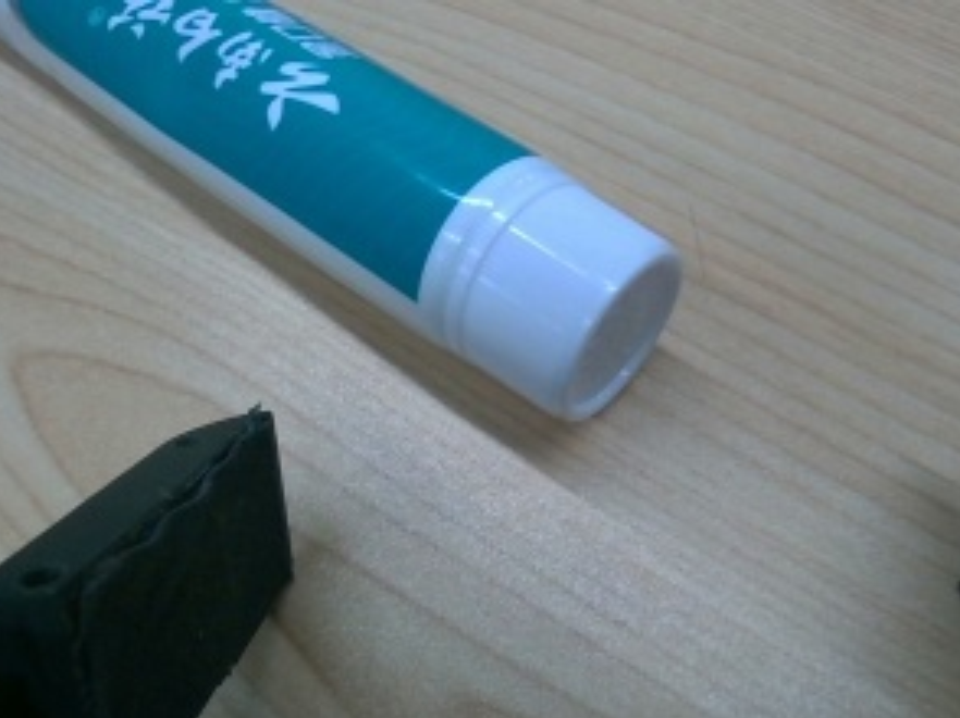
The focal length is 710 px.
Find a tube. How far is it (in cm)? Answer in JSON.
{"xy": [422, 207], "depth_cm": 9.2}
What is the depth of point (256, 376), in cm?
11.1
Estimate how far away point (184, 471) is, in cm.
6.7
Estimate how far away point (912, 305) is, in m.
0.116
